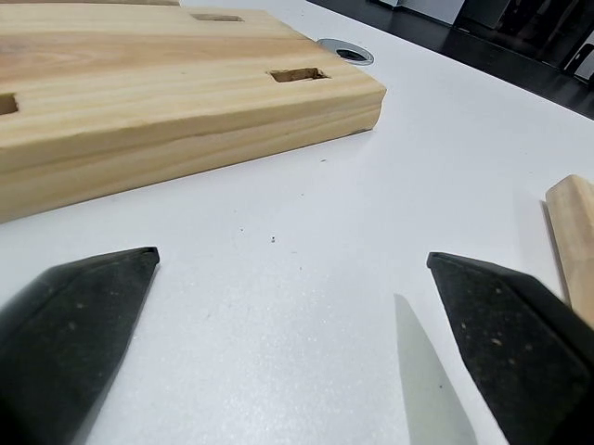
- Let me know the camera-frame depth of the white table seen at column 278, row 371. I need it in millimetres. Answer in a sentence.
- From the lens, the white table seen at column 278, row 371 is about 86 millimetres away.
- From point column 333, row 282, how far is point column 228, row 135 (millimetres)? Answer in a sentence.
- The 3D distance between point column 333, row 282 and point column 228, row 135 comes to 84 millimetres.
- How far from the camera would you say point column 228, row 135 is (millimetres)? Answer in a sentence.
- The estimated depth of point column 228, row 135 from the camera is 134 millimetres.
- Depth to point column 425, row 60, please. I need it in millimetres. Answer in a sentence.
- Point column 425, row 60 is at a depth of 332 millimetres.
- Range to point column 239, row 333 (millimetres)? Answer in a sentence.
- Point column 239, row 333 appears at a camera distance of 92 millimetres.
